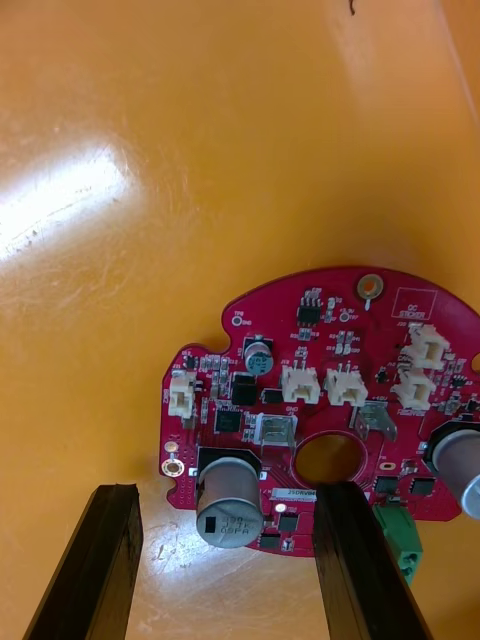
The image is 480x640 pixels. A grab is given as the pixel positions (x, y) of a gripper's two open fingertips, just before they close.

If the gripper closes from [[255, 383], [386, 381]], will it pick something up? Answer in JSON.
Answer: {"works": false, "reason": "blocked"}

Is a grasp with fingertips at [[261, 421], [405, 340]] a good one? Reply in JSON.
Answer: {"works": false, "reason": "blocked"}

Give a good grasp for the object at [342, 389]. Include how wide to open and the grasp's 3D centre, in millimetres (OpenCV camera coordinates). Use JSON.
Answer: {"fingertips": [[310, 430], [329, 328]], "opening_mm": 28, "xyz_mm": [21, 17, 95]}

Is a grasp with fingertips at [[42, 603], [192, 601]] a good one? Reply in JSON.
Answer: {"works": false, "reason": "misses"}

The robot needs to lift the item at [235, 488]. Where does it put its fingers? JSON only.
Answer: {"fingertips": [[156, 488], [301, 481]]}

